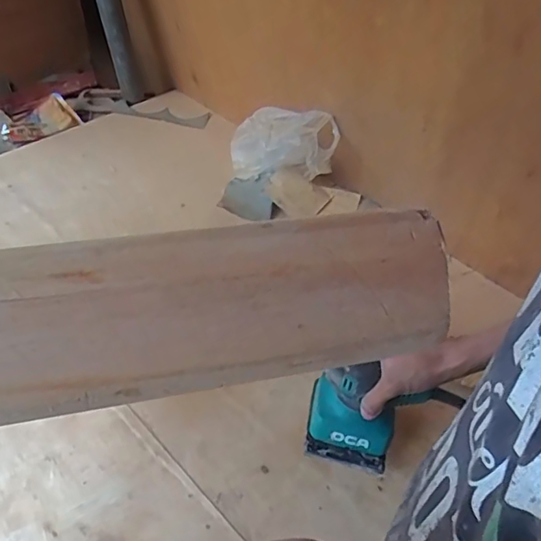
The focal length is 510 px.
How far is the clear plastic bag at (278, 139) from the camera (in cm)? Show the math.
Edges: (231, 141), (338, 141)
Actual size ≈ 20.2 cm
Apparent size = 338 - 231 = 107 px
Depth = focal length × actual size / apparent size = 510 × 20.2 / 107 = 96.3 cm
